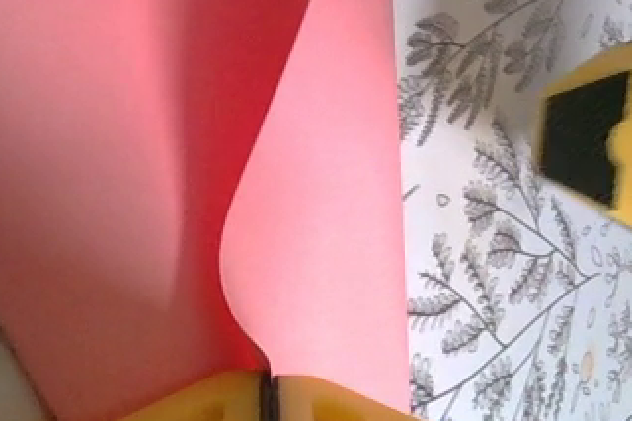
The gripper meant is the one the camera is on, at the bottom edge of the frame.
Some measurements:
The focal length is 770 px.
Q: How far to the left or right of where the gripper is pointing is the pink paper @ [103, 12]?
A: left by 1.7 centimeters
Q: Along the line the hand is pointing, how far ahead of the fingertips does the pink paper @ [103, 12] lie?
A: around 0.8 centimeters
